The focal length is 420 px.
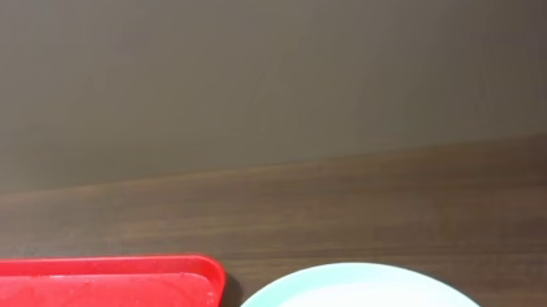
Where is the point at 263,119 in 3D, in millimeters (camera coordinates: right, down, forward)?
(-16, -48, 609)

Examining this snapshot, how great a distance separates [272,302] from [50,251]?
32.0 centimetres

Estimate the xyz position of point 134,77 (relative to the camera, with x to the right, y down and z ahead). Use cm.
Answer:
(-20.0, -11.0, 59.5)

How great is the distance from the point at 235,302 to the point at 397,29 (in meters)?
0.389

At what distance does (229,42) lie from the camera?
571 mm

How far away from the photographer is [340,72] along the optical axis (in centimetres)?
58.0

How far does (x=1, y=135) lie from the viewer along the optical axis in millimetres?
645

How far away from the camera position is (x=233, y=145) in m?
0.627

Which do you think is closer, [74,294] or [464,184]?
[74,294]

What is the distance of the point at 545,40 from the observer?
0.556 meters

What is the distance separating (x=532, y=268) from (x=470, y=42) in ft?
0.983

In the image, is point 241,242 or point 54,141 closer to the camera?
point 241,242

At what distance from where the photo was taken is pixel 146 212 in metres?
0.551

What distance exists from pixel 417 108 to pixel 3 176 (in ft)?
2.191

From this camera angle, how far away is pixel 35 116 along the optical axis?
62.8 cm

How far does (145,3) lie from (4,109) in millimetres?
297

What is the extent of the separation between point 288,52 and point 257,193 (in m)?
0.189

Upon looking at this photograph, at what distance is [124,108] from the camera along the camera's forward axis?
0.614m

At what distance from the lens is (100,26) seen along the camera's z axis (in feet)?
1.869

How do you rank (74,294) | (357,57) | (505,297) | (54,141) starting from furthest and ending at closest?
(54,141) > (357,57) > (74,294) > (505,297)

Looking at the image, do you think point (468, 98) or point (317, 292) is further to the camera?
point (468, 98)

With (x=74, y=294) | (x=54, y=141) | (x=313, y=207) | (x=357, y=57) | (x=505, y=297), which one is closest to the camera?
(x=505, y=297)

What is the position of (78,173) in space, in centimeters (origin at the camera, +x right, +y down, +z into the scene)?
(-32.2, 3.3, 66.3)
